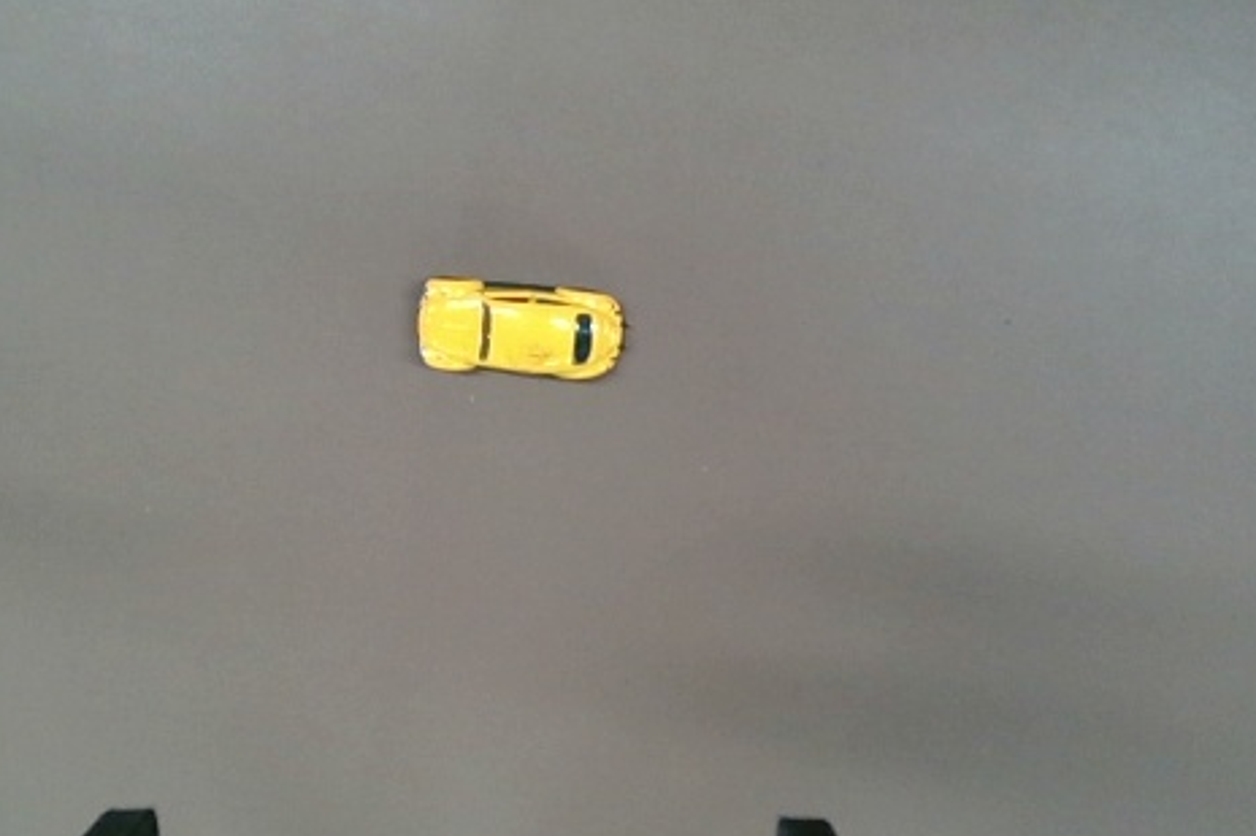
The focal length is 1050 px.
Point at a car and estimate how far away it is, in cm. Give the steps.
Position in the image: (475, 326)
Edge pixels: (417, 321), (622, 337)
Size in pixels = √((622 - 417)² + (337 - 321)²) = 206 px
Real size ≈ 10.7 cm
Depth = focal length · real size / size in pixels = 1050 · 10.7 / 206 = 54.5 cm
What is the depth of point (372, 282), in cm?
56.2
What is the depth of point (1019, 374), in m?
0.556
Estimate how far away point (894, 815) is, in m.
0.624
